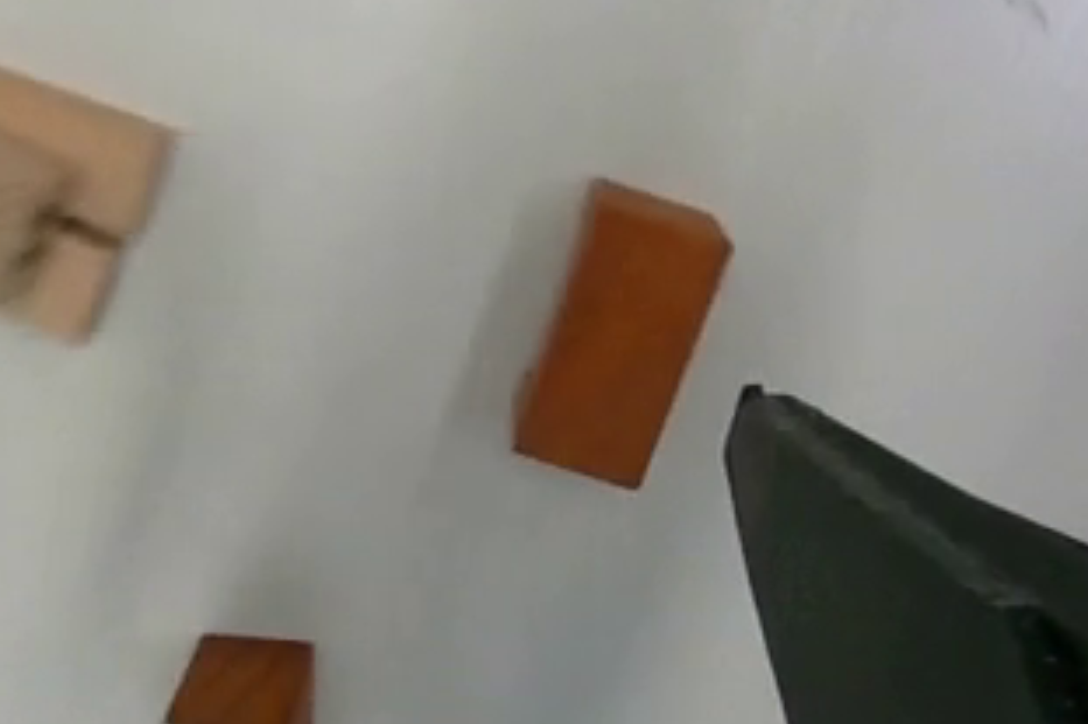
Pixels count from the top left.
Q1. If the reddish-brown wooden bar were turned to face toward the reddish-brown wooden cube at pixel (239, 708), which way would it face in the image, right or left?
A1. left

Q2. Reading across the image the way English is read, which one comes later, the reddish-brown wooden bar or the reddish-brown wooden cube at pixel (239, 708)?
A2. the reddish-brown wooden bar

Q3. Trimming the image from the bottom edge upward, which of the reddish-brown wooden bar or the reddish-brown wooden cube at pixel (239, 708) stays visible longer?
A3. the reddish-brown wooden bar

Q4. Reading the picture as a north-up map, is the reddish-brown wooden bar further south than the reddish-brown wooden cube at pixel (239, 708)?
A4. no

